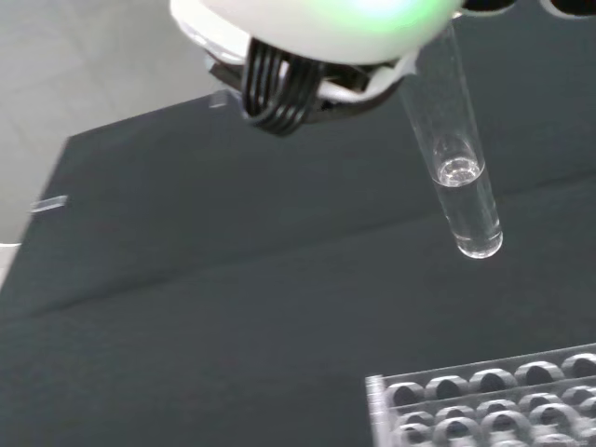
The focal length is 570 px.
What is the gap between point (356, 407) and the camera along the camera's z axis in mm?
391

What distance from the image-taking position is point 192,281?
20.67 inches

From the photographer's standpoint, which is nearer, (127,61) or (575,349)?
(575,349)

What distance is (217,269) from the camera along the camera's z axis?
1.728 feet

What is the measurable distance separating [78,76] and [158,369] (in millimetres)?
886

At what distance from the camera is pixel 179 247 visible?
1.855ft

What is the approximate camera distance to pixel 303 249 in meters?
0.51

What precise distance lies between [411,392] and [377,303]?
0.11 m

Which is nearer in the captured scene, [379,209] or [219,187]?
[379,209]

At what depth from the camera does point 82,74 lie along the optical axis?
1.17m

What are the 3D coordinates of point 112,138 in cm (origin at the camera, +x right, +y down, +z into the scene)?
(-25.1, -11.5, 76.3)

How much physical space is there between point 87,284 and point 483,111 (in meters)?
0.43

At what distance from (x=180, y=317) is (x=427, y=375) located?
0.25 meters

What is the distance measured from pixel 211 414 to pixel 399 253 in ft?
0.64

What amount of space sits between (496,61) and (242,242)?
1.126 ft

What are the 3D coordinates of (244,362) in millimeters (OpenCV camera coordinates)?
(-44, 108, 444)

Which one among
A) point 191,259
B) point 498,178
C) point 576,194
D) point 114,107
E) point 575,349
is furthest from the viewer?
point 114,107

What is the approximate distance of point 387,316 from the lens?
435 millimetres

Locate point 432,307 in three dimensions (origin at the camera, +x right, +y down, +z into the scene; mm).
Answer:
(99, 63, 429)

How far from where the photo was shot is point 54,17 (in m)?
1.08

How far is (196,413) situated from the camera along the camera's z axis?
16.77 inches

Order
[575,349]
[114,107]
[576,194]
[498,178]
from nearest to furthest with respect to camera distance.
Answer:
1. [575,349]
2. [576,194]
3. [498,178]
4. [114,107]

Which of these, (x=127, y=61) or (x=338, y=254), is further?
(x=127, y=61)
